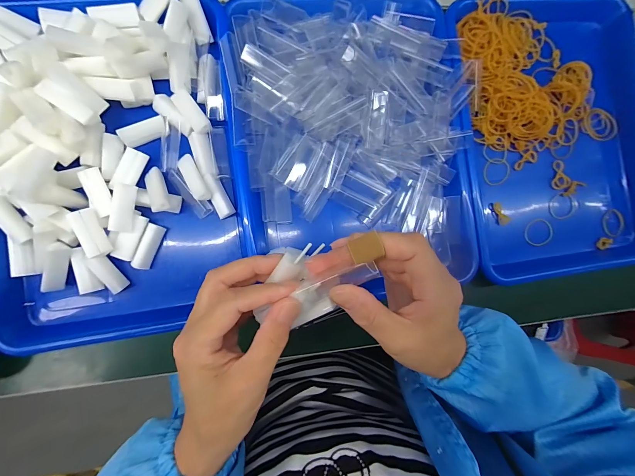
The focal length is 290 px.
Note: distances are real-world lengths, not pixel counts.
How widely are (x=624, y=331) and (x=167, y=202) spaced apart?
1494mm

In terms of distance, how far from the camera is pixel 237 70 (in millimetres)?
285

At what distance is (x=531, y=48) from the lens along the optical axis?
36.0 cm

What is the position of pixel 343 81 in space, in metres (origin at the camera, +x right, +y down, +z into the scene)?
(0.026, -0.158, 0.296)

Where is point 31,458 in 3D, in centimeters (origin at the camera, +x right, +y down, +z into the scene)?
(-110.9, 85.5, 113.9)

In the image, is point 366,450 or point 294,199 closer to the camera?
point 366,450

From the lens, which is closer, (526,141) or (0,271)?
(0,271)

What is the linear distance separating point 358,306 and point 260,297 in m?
0.066

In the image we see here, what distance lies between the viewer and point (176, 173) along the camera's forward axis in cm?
30.0

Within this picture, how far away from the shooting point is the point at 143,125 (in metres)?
0.291

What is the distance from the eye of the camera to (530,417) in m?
0.236

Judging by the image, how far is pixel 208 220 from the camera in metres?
0.314

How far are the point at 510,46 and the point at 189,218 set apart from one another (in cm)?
42.0

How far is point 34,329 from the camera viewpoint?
11.15 inches

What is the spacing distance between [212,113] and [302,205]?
130 millimetres

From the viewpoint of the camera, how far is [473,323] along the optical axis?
24.4 centimetres

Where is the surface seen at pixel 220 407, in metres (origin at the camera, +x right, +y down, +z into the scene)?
(-0.063, 0.111, 0.192)

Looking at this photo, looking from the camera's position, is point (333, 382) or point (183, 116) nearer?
point (183, 116)

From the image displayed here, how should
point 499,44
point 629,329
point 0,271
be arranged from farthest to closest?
point 629,329 > point 499,44 > point 0,271

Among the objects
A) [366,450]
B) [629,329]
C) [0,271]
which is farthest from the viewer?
[629,329]

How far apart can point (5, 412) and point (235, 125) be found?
1.580 m

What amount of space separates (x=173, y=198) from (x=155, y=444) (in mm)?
212

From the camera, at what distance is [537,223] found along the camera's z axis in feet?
1.183
